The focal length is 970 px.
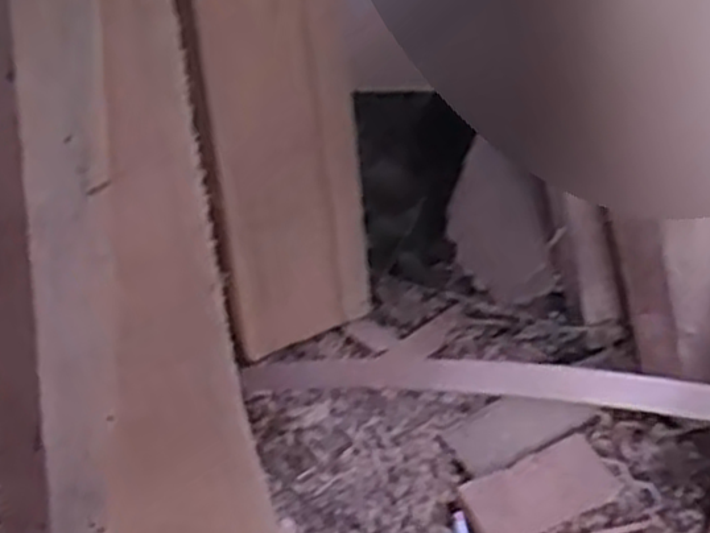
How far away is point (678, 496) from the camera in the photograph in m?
0.727

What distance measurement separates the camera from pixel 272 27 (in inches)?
27.44

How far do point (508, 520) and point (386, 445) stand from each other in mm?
111

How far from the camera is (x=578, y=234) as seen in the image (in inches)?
30.41

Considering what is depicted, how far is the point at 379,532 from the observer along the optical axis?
712mm

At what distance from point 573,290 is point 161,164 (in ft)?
1.408

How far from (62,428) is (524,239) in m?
0.469

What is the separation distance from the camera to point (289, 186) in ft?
2.526

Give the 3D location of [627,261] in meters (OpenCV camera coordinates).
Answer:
(0.207, -0.004, 0.733)

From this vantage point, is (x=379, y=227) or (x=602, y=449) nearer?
(x=602, y=449)

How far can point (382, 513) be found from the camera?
721mm

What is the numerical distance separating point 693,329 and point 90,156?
1.516ft

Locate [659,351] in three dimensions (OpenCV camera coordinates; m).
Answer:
(0.233, 0.065, 0.743)

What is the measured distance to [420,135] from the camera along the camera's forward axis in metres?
0.984

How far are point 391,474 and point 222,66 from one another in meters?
0.330

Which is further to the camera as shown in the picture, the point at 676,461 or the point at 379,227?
the point at 379,227

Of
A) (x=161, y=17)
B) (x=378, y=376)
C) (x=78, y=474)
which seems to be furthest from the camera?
(x=378, y=376)

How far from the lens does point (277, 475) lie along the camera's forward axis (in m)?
0.751

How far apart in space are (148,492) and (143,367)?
0.295 feet

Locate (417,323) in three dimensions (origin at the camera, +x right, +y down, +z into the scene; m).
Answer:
(0.054, 0.050, 0.842)

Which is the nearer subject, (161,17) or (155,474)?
(161,17)

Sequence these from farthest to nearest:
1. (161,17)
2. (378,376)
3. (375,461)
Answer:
(375,461)
(378,376)
(161,17)

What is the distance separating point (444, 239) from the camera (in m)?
0.863
